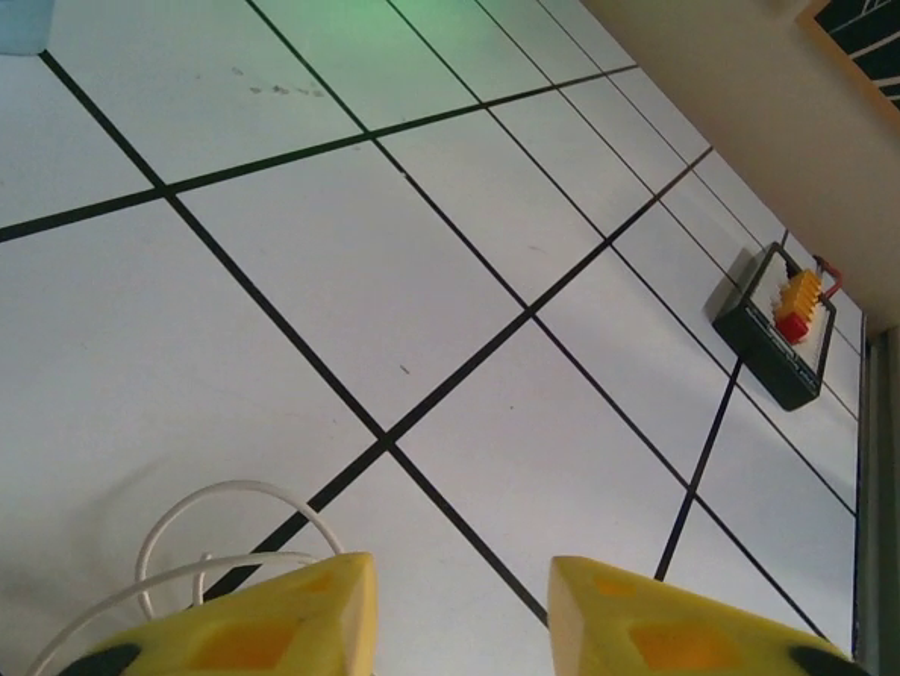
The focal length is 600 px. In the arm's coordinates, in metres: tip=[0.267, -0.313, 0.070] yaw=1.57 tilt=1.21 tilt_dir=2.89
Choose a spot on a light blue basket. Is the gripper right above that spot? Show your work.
Light blue basket: at (5, 26)
Going straight down, the gripper lands at: (310, 662)
Error right in the picture ≈ -0.118 m
Error up in the picture ≈ 0.142 m
Picture right, in the arm's axes = (cos(yaw), sin(yaw)) = (cos(1.57), sin(1.57)) = (0.001, 1.000)
Picture up, in the arm's axes = (-sin(yaw), cos(yaw)) = (-1.000, 0.001)
Move = error right · picture right + error up · picture up = -0.118 · (0.001, 1.000) + 0.142 · (-1.000, 0.001) = (-0.142, -0.118) m
Target = tip + move = (0.267, -0.313) + (-0.142, -0.118) = (0.125, -0.431) m
Length of the move = √((-0.142)² + (-0.118)²) = 0.185 m
Lined up (within 0.02 m)? 0.185 ≥ 0.02, so no
